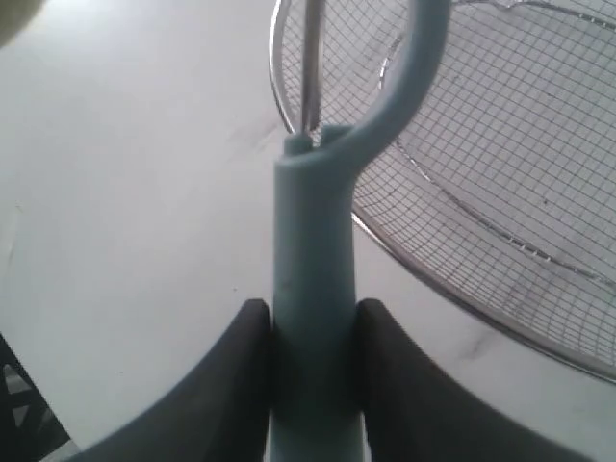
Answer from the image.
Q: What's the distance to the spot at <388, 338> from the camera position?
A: 3.7 in.
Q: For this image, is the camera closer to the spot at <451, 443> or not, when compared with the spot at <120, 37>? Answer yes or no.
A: Yes.
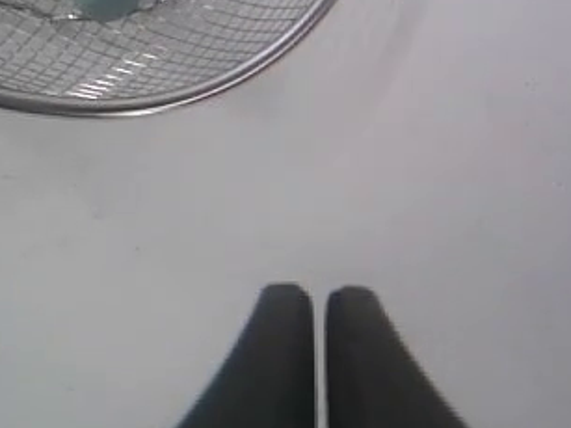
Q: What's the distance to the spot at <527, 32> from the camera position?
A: 15.2 in.
